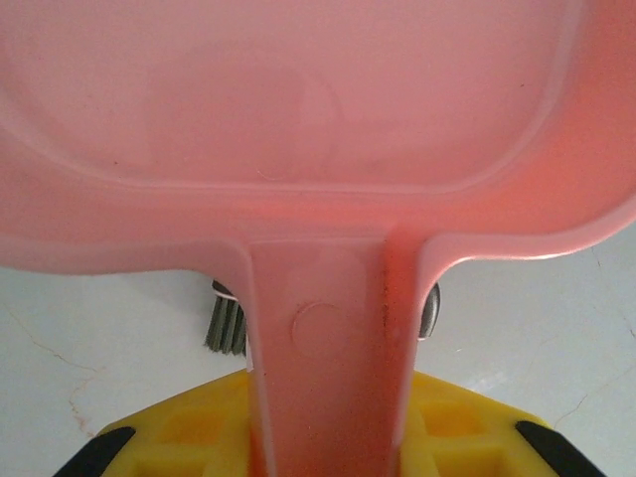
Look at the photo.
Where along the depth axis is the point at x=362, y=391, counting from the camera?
6.4 cm
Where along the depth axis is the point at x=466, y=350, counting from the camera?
33.5 cm
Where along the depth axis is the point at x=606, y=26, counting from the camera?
8.0 cm
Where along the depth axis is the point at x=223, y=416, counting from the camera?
7.0 cm
